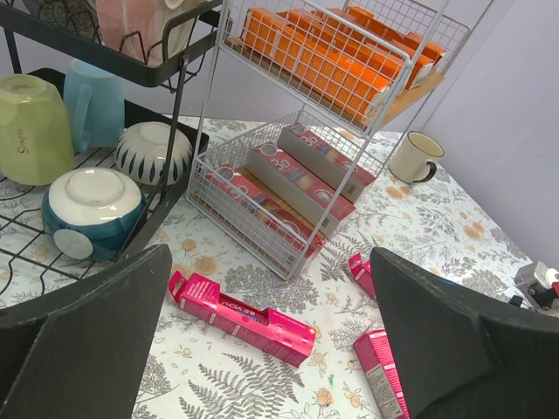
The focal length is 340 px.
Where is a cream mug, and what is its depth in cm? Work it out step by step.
Position in the image: (417, 154)
Edges: (403, 181), (430, 138)
Apparent span = √((430 − 403)² + (181 − 138)²) = 51 px
Actual span ≈ 11.8 cm
Distance = focal length × actual span / apparent span = 340 × 11.8 / 51 = 78.7 cm
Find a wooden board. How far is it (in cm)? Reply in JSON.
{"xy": [271, 65], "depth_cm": 34.8}
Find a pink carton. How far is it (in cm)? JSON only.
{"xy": [271, 331], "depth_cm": 37.9}
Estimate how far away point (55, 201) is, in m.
0.354
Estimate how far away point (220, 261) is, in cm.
46.3
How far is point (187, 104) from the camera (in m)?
0.666
